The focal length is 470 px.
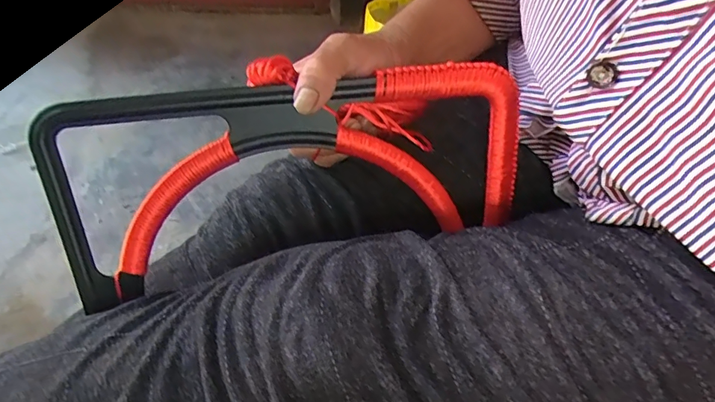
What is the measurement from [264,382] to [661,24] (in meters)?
0.261

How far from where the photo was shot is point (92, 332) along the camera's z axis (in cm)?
32.3

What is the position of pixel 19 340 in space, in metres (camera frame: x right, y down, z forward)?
(-0.426, 0.176, 0.599)

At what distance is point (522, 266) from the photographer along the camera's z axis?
27.2 cm

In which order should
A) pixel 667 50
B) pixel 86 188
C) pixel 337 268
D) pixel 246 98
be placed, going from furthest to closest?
1. pixel 86 188
2. pixel 246 98
3. pixel 337 268
4. pixel 667 50

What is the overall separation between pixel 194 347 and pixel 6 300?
0.492 meters

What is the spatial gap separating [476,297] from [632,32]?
155 millimetres

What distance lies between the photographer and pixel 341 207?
1.171 ft

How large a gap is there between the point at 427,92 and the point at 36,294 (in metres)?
0.599

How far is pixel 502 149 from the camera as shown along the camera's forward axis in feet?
1.149

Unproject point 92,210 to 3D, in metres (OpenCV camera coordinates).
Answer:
(-0.413, 0.015, 0.740)

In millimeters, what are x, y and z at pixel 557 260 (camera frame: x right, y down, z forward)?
(117, 35, 277)

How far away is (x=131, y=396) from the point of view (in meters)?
0.275

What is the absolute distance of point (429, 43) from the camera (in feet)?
1.211

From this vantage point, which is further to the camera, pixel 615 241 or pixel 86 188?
pixel 86 188

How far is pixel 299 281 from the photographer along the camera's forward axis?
0.885 feet

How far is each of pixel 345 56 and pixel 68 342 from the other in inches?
10.56

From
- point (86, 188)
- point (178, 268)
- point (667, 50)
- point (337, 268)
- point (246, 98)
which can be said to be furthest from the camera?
point (86, 188)

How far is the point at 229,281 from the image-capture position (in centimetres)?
30.5

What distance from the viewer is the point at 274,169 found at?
1.226ft

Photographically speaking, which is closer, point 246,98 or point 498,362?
point 498,362

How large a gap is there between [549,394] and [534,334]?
0.099ft
